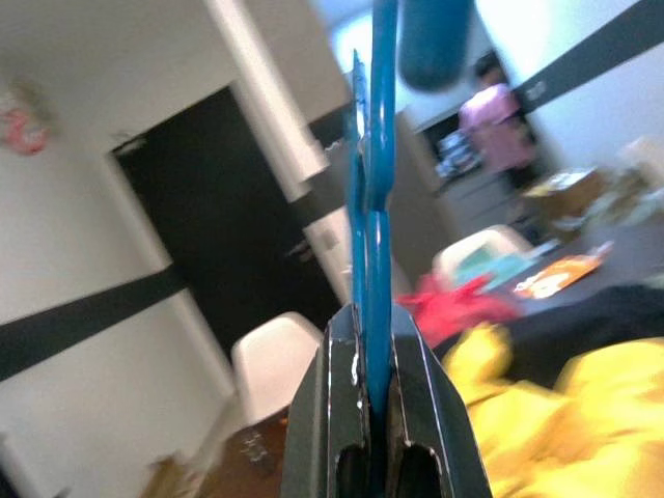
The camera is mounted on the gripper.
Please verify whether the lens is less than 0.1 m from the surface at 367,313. yes
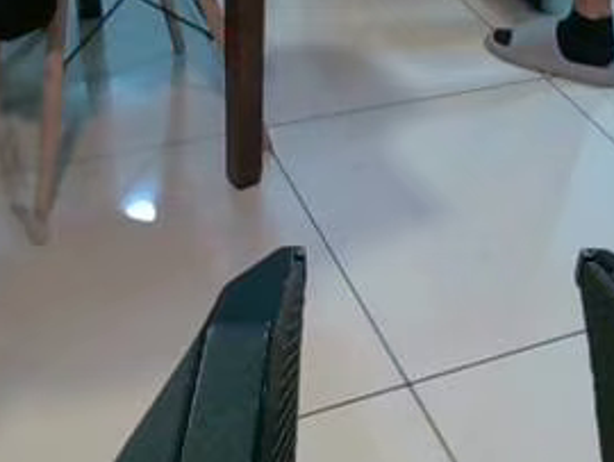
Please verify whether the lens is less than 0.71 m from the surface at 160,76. no
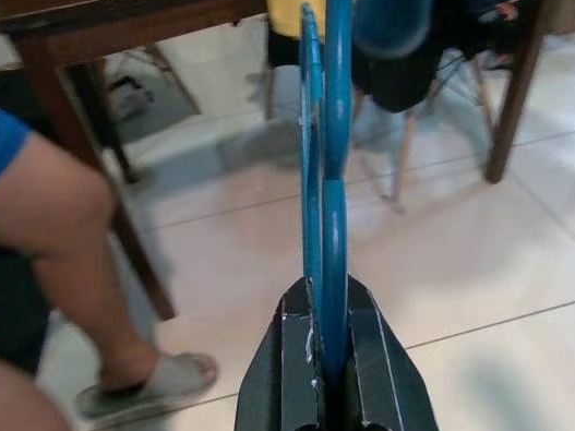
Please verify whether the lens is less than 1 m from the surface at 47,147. yes
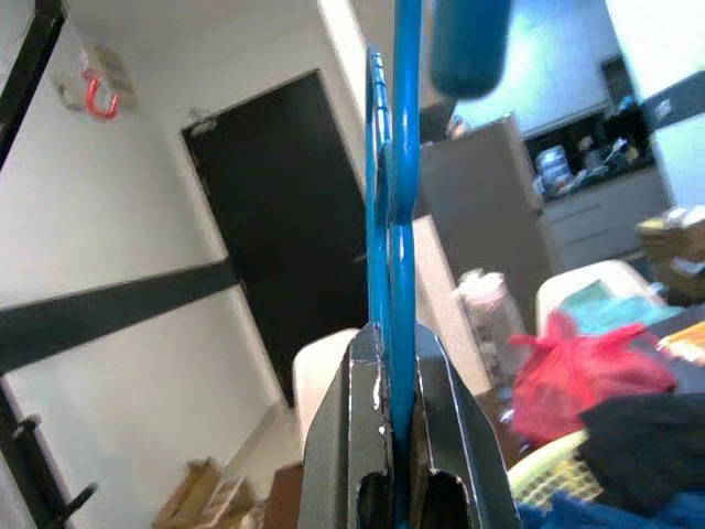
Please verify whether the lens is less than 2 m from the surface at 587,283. yes
